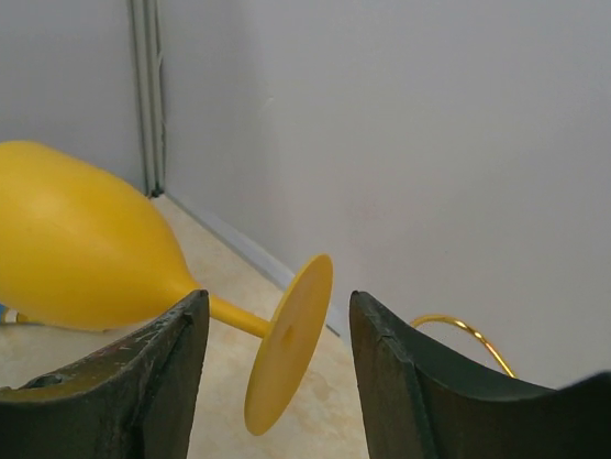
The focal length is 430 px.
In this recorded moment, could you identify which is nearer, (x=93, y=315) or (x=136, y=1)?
(x=93, y=315)

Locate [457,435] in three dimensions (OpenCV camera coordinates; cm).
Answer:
(2.2, 2.9, 6.1)

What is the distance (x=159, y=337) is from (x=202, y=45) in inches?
24.03

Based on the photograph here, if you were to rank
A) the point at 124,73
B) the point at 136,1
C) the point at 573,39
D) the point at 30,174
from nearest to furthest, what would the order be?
the point at 30,174 < the point at 573,39 < the point at 136,1 < the point at 124,73

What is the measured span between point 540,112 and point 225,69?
1.357ft

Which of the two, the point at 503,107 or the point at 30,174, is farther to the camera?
the point at 503,107

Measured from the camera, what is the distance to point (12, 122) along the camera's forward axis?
606 mm

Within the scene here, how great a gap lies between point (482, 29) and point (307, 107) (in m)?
0.22

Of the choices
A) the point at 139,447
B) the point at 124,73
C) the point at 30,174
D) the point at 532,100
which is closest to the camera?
the point at 139,447

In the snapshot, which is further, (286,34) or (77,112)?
(77,112)

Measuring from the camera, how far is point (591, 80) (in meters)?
0.33

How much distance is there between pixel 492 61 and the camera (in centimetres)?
37.5

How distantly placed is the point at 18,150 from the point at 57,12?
512 millimetres

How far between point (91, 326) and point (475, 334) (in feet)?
1.37

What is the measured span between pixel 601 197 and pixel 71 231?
0.39m

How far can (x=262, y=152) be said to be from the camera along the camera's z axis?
622mm

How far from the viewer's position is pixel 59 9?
22.91 inches

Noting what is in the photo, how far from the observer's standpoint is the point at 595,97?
0.34 meters

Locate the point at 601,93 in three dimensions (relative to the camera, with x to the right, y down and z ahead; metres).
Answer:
(0.224, -0.103, 0.332)

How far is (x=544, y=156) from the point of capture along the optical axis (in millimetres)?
375

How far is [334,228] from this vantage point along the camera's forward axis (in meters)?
0.58

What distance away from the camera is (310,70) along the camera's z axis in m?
0.51

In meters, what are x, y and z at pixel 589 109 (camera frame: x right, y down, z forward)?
(0.220, -0.093, 0.341)
